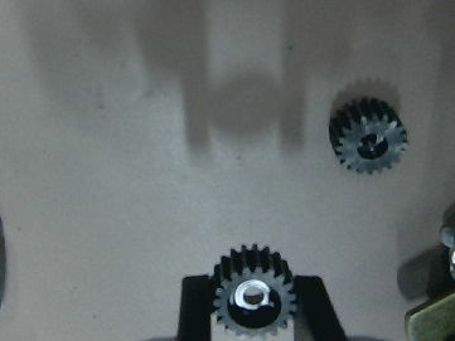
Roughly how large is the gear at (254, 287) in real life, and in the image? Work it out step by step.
Physical size ≈ 2.2 cm
Endpoints: (254, 244), (254, 335)
Apparent size = 335 - 244 = 91 px
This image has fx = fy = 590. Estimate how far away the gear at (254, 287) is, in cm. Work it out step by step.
Depth = focal length · physical size / apparent size = 590 · 2.2 / 91 = 14.3 cm
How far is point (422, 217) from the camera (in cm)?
21.5
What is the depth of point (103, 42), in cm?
17.2
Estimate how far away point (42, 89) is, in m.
0.180
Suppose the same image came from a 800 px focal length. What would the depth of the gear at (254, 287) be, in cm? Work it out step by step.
Depth = focal length · physical size / apparent size = 800 · 2.2 / 91 = 19.3 cm
